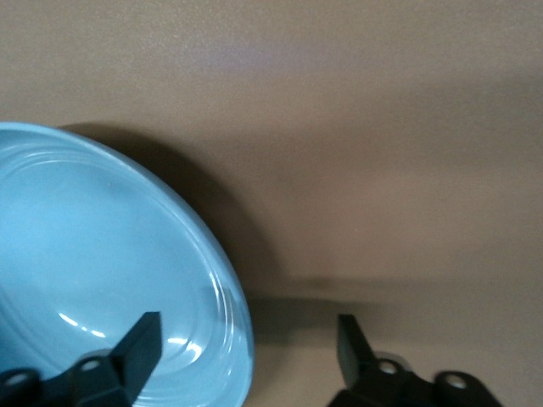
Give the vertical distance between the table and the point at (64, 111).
~0 millimeters
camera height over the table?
~138 millimeters
